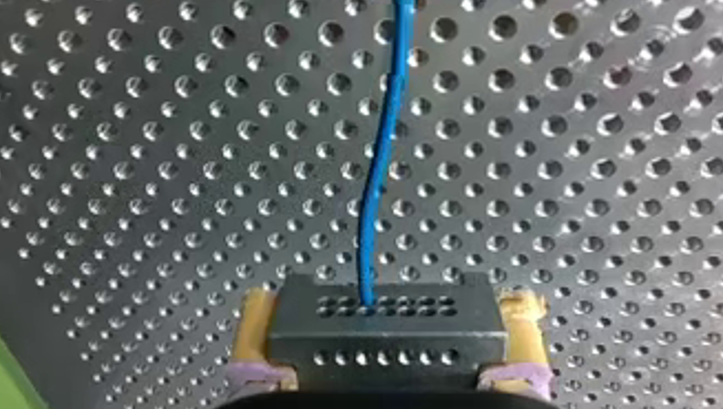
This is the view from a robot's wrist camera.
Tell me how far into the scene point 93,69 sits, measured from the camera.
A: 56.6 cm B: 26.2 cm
B
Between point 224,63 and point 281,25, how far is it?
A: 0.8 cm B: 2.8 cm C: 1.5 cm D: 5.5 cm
B
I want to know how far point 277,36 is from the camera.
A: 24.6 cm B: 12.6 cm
A
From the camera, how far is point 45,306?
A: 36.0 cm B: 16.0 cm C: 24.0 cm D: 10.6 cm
A
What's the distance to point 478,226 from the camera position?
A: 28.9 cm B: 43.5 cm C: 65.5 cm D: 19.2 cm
A
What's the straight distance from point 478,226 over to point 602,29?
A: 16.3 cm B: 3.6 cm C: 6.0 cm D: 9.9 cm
D
